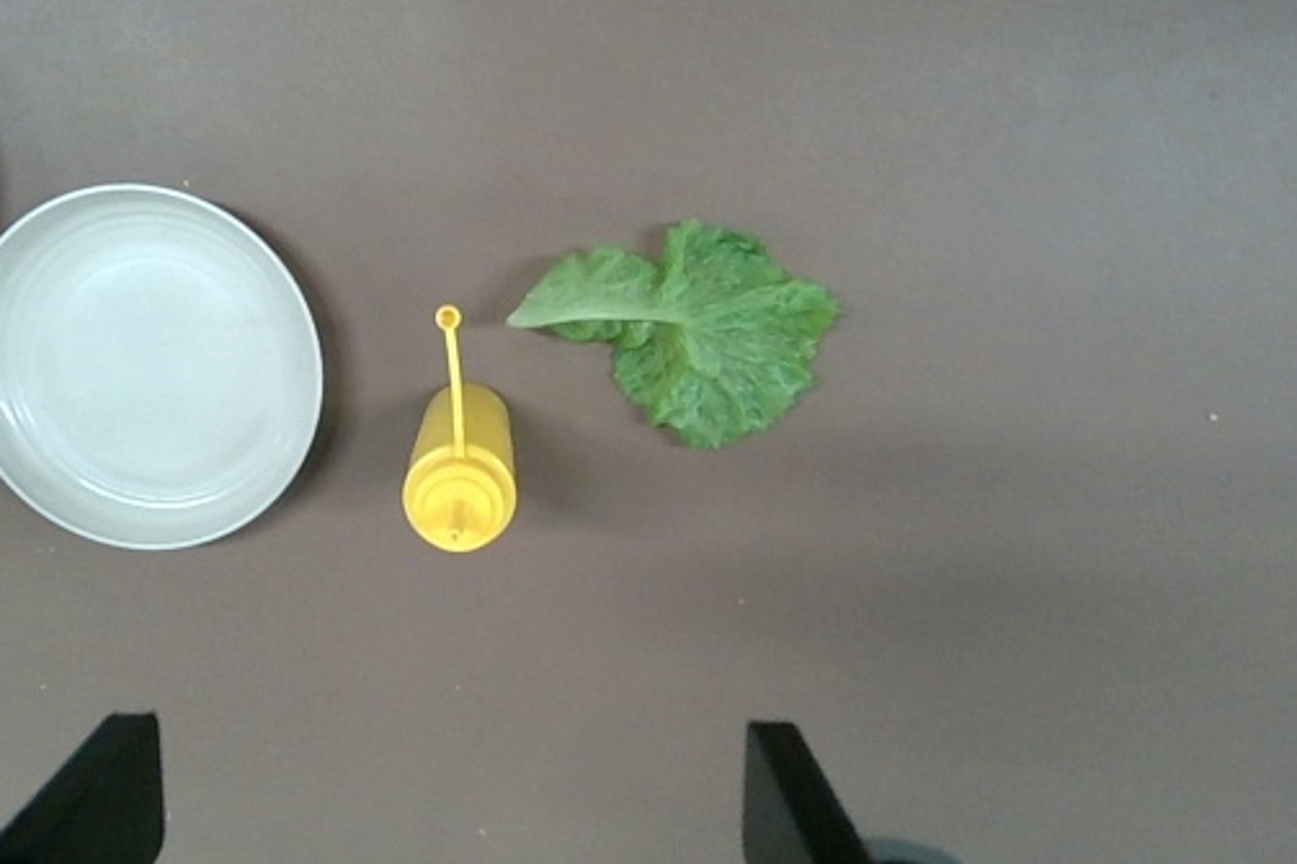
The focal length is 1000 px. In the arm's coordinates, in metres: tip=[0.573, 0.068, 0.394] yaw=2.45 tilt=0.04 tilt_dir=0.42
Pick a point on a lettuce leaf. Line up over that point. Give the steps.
Lettuce leaf: pixel (712, 331)
Going straight down, the gripper lands at: (515, 377)
Gap right in the picture ≈ 0.106 m
Gap up in the picture ≈ 0.027 m
Picture right, in the arm's axes = (cos(yaw), sin(yaw)) = (cos(2.45), sin(2.45)) = (-0.770, 0.638)
Picture up, in the arm's axes = (-sin(yaw), cos(yaw)) = (-0.638, -0.770)
Move = gap right × picture right + gap up × picture up = 0.106 × (-0.770, 0.638) + 0.027 × (-0.638, -0.770) = (-0.099, 0.047) m
Target = tip + move = (0.573, 0.068) + (-0.099, 0.047) = (0.474, 0.115) m
Length of the move = √((-0.099)² + 0.047²) = 0.110 m
Lined up already (within 0.02 m)? 0.110 ≥ 0.02, so no
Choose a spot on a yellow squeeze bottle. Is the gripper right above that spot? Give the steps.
Yellow squeeze bottle: pixel (460, 478)
Going straight down, the gripper lands at: (515, 377)
Gap right in the picture ≈ -0.020 m
Gap up in the picture ≈ -0.019 m
Picture right, in the arm's axes = (cos(yaw), sin(yaw)) = (cos(2.45), sin(2.45)) = (-0.770, 0.638)
Picture up, in the arm's axes = (-sin(yaw), cos(yaw)) = (-0.638, -0.770)
Move = gap right × picture right + gap up × picture up = -0.020 × (-0.770, 0.638) + (-0.019) × (-0.638, -0.770) = (0.028, 0.002) m
Target = tip + move = (0.573, 0.068) + (0.028, 0.002) = (0.601, 0.070) m
Length of the move = √(0.028² + 0.002²) = 0.028 m
Lined up (within 0.02 m)? 0.028 ≥ 0.02, so no
